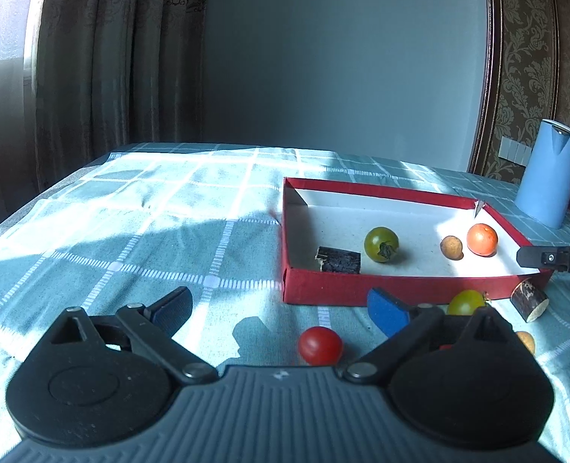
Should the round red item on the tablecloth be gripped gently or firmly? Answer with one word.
Gently
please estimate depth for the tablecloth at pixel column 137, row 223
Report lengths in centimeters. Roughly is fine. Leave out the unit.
28
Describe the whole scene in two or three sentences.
A black two-fingered gripper reaches over a table covered with a blue-green checked cloth. On the table is a white tray with a red rim holding a green fruit, an orange fruit, a small brown item and a dark object, and more small round items, including a red one, lie in front of it. A blue jug stands at the right, with dark curtains and a grey-blue panel in the background.
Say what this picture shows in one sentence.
It shows a black gripper over a table with a checked cloth, where small fruit-like items lie in and around a red-rimmed white tray.
